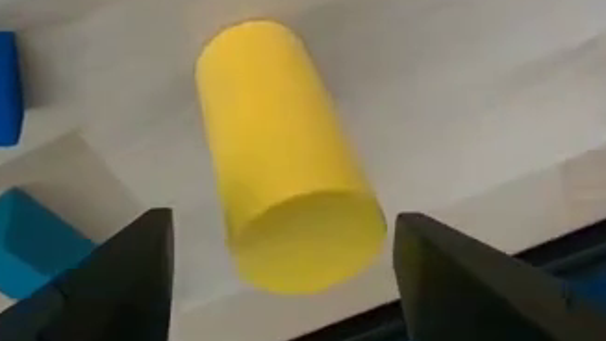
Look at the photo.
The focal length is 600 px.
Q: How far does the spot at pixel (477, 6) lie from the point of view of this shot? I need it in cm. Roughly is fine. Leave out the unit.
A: 16
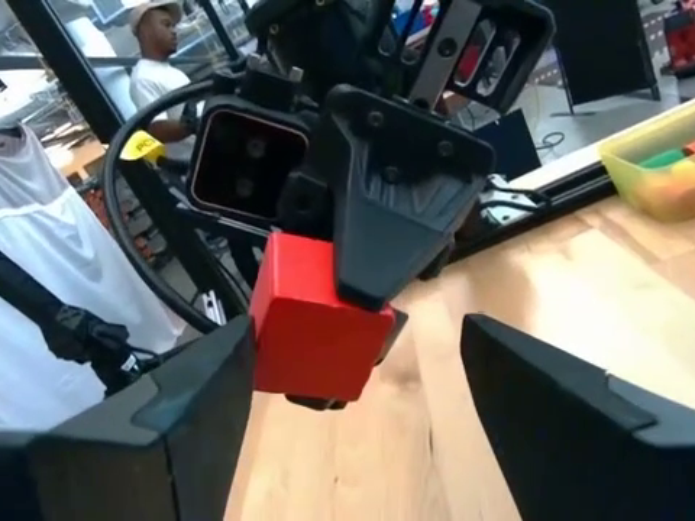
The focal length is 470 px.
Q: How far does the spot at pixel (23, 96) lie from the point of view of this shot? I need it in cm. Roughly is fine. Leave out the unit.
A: 357
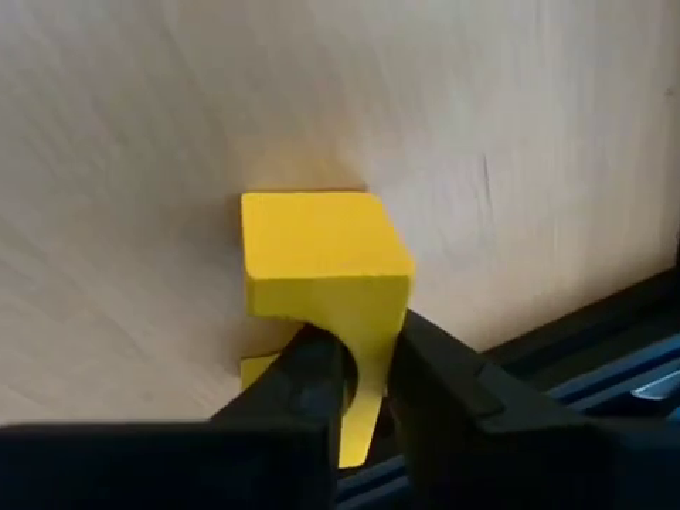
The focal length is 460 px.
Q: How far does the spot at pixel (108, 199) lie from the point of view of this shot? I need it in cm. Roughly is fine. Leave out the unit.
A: 9
